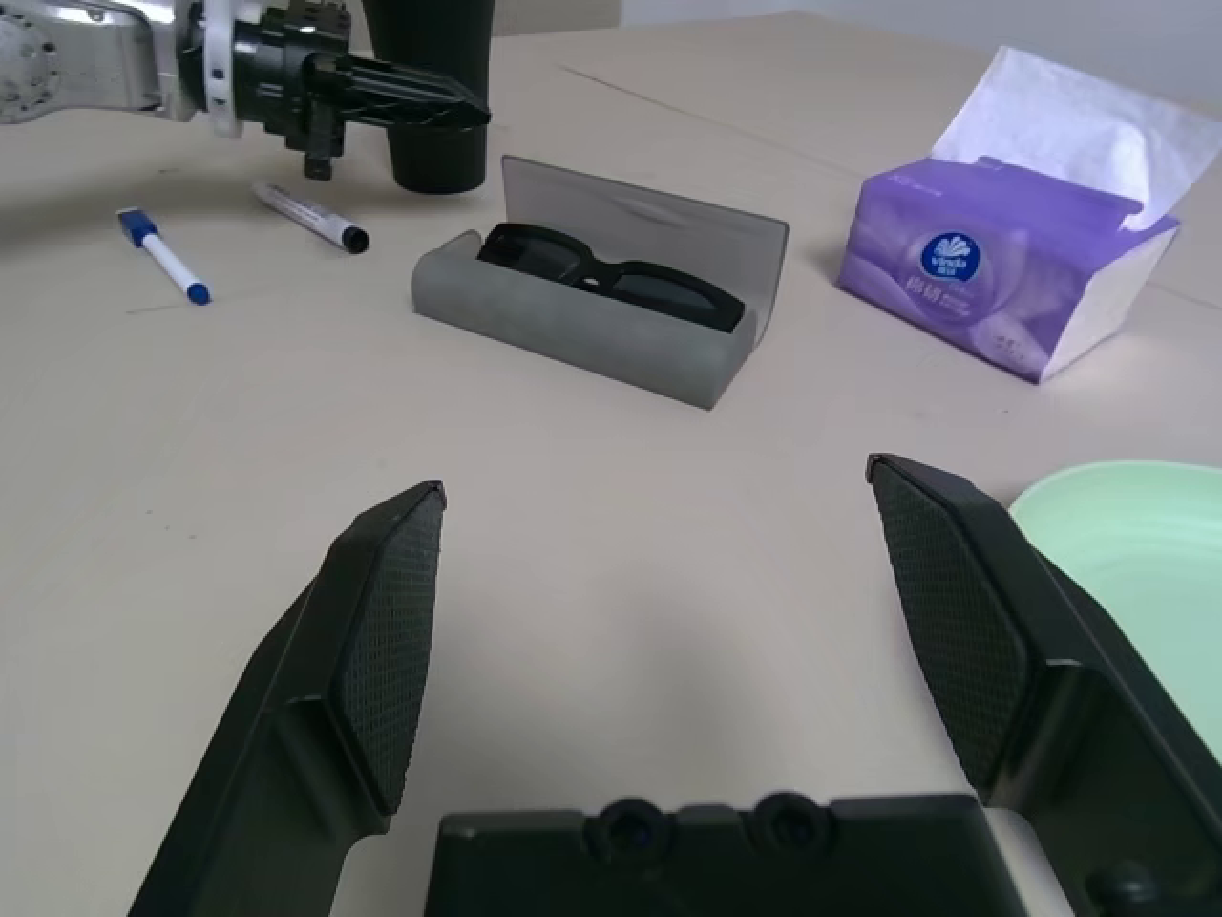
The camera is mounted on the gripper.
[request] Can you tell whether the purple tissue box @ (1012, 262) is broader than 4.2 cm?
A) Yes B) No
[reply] A)
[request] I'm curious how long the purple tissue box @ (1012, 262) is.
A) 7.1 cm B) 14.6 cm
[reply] B)
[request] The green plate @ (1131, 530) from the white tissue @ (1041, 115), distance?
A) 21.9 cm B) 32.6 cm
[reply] A)
